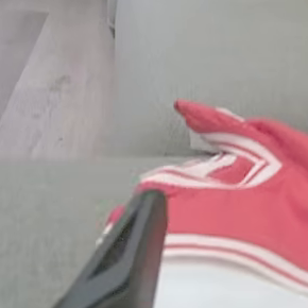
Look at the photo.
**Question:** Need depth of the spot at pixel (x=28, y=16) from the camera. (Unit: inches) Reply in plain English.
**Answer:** Along the camera's viewing axis, the spot at pixel (x=28, y=16) is 85.9 in out.

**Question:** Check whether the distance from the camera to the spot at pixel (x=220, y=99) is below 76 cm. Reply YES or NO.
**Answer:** YES

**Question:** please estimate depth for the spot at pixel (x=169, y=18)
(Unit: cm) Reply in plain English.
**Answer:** Along the camera's viewing axis, the spot at pixel (x=169, y=18) is 87.5 cm out.

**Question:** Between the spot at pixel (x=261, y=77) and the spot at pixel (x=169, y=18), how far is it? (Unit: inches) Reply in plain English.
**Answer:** Taking depth into account, the spot at pixel (x=169, y=18) and the spot at pixel (x=261, y=77) are 12.1 in apart.

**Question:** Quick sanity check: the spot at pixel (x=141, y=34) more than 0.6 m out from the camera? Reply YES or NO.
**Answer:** YES

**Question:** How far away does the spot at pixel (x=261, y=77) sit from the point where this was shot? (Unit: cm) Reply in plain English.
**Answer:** The distance from the camera to the spot at pixel (x=261, y=77) is 61.8 cm.

